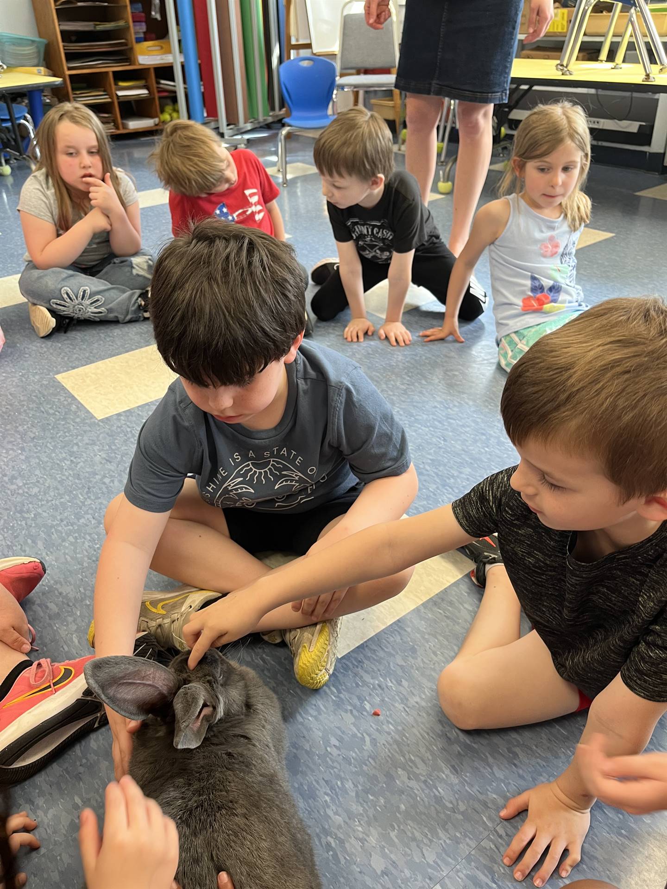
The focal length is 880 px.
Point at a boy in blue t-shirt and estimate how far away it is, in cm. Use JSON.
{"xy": [246, 454], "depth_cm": 107.0}
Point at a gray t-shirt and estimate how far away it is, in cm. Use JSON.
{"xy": [274, 457], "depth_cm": 107.4}
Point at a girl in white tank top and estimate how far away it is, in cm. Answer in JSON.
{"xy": [530, 234], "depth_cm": 167.2}
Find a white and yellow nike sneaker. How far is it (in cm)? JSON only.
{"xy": [168, 613], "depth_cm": 110.9}
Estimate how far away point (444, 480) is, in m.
1.385
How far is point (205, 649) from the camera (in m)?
0.934
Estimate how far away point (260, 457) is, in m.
1.073
